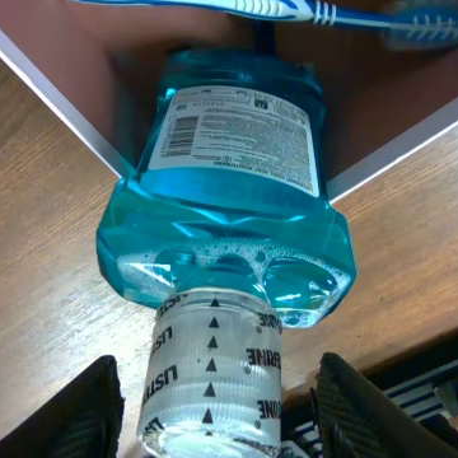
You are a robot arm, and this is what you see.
[request] What's the horizontal offset of the blue toothbrush from the tool tip in this view? (Unit: centimetres) Digits only. Use signs: + is left.
[reply] -8.1
[request] Measured only along the gripper's pointing direction, how far away from the fingertips is the blue toothbrush? (Unit: centimetres) Digits only.
[reply] 11.4
[request] How far from the camera would you say the teal mouthwash bottle at column 225, row 242 is? (Unit: centimetres) Digits only.
[reply] 11.8
